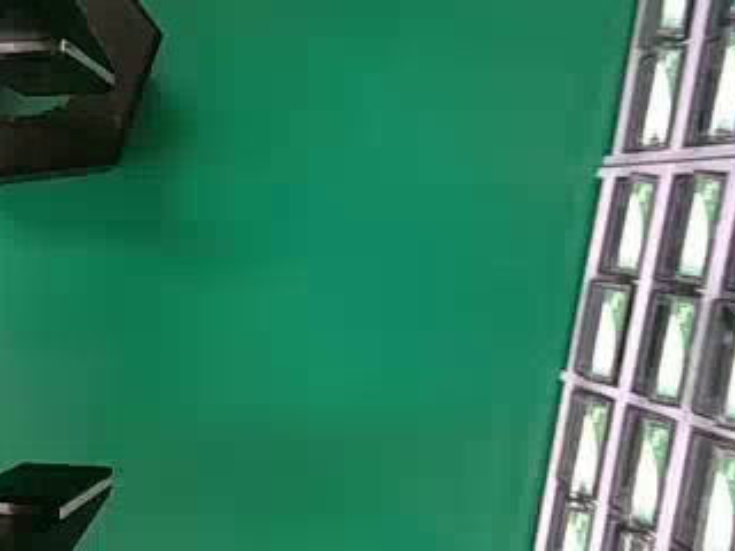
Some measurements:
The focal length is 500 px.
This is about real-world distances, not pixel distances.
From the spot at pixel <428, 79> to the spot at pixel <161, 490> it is 311 millimeters.
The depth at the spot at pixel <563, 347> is 391 millimeters.
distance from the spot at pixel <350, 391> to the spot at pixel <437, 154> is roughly 170 millimeters
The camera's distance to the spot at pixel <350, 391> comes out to 332 millimeters.
